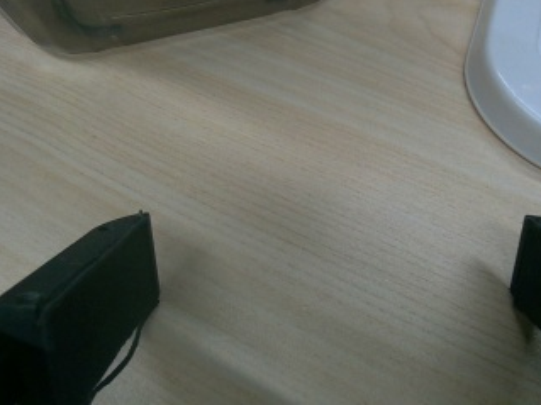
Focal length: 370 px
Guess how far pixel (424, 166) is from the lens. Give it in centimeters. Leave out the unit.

11.3

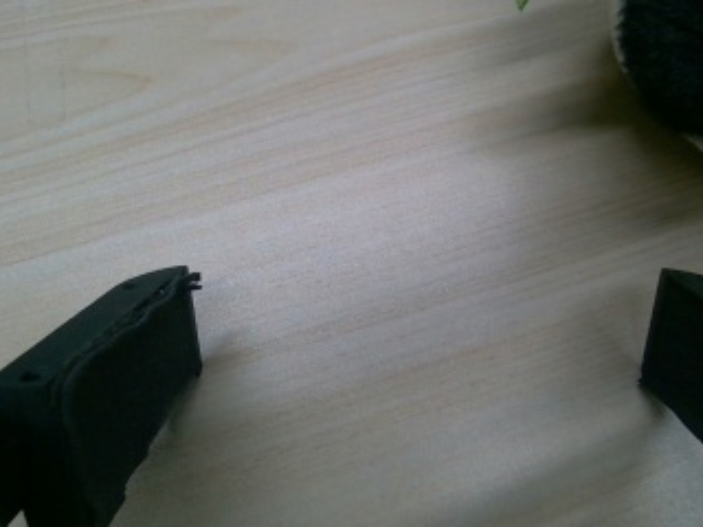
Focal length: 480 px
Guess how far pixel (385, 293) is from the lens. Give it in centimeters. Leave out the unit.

10.7

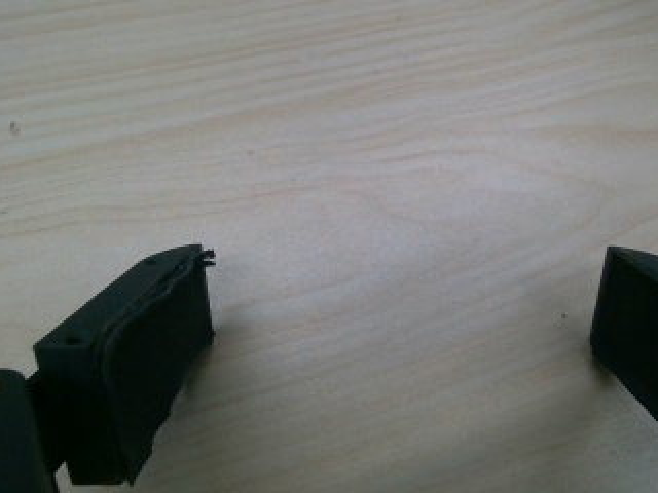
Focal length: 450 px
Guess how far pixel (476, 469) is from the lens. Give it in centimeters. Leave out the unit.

8.6

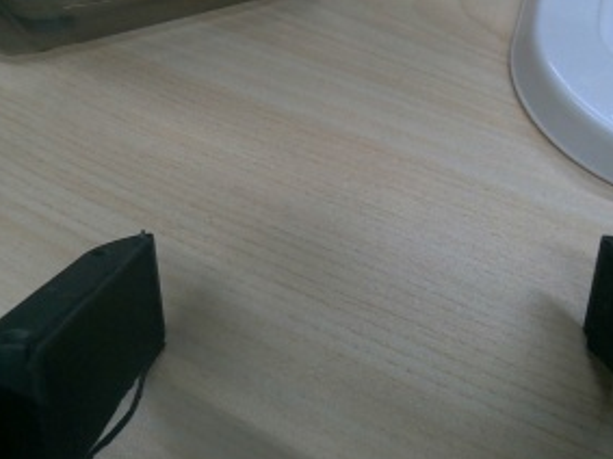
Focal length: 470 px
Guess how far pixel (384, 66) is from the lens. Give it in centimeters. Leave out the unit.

13.5

